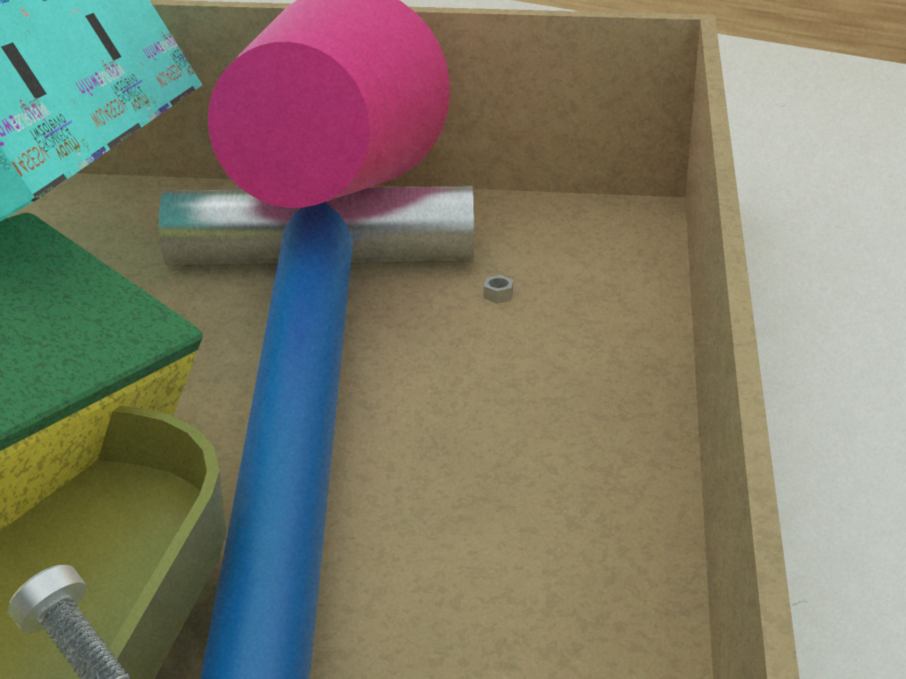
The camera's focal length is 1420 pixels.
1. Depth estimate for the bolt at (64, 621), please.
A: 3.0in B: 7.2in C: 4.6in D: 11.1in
D
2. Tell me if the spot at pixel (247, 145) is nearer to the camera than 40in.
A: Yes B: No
A
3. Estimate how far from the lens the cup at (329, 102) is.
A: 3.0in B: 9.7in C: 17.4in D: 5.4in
C
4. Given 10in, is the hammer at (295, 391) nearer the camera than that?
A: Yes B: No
B
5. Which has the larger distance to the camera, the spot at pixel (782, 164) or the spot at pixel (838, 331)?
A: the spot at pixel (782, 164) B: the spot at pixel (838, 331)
A
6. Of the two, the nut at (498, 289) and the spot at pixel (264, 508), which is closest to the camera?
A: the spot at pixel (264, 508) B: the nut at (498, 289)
A
